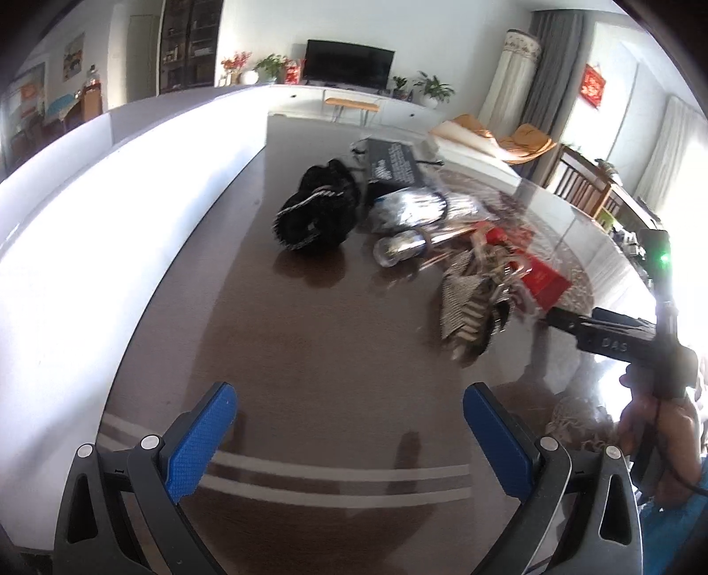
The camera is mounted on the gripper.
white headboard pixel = No white headboard in this image.
